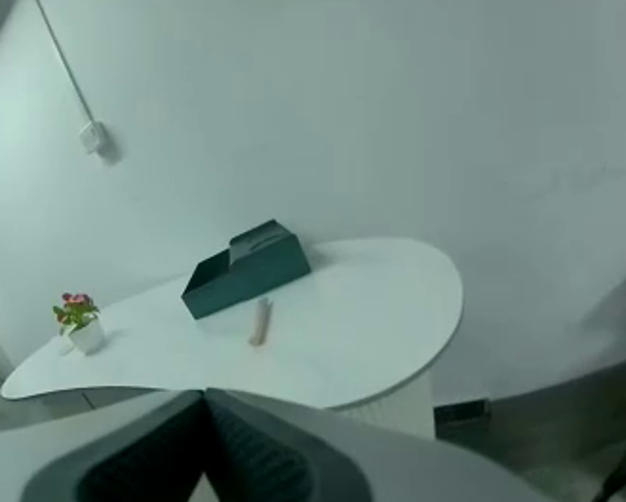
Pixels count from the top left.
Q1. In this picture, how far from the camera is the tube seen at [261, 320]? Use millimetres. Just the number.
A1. 448

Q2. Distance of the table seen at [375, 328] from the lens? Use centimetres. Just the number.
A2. 34.6

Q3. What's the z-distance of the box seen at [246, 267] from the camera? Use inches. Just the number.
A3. 20.7

